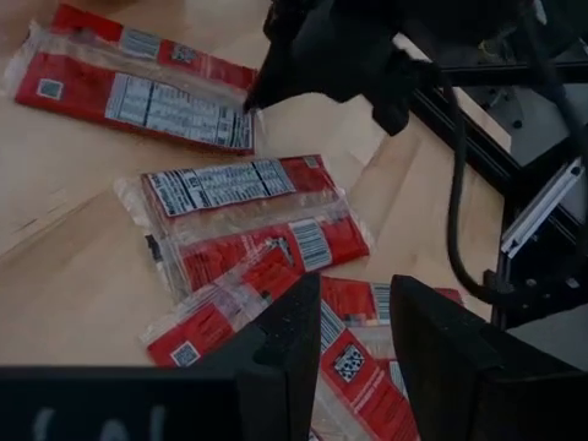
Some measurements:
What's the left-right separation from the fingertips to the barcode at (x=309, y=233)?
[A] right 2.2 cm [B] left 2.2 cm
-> [B] left 2.2 cm
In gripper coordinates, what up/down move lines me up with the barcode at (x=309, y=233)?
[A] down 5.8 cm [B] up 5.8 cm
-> [A] down 5.8 cm
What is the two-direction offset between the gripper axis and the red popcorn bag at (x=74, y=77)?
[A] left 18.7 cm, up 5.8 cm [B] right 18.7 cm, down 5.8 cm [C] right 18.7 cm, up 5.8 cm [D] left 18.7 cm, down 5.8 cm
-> [A] left 18.7 cm, up 5.8 cm
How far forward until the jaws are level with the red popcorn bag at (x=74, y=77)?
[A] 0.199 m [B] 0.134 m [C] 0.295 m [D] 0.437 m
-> [A] 0.199 m
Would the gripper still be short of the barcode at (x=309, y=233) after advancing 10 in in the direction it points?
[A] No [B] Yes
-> [A] No
